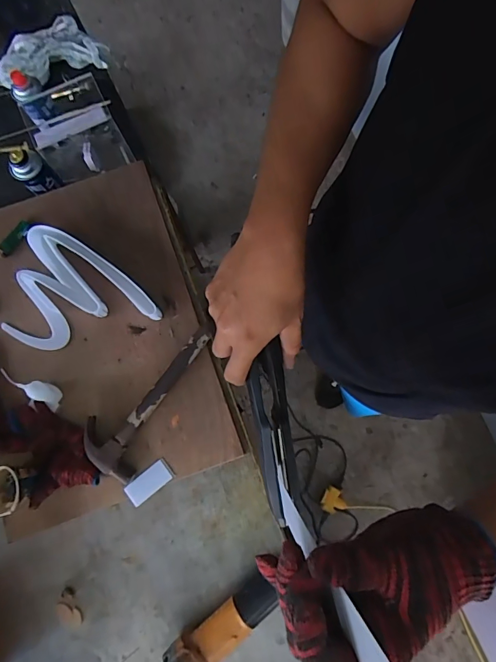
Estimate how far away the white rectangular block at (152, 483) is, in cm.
69.4
